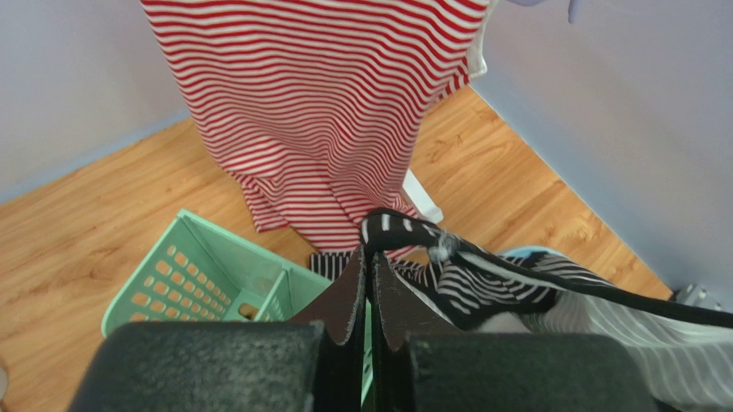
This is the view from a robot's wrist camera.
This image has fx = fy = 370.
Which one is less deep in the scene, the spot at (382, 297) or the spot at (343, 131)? the spot at (382, 297)
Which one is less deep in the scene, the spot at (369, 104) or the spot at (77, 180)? the spot at (369, 104)
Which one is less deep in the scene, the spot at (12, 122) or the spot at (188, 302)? the spot at (188, 302)
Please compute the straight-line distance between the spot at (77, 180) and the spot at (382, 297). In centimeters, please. 59.8 cm
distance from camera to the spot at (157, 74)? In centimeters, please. 50.1 cm
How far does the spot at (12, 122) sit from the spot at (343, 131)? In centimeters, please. 38.3 cm
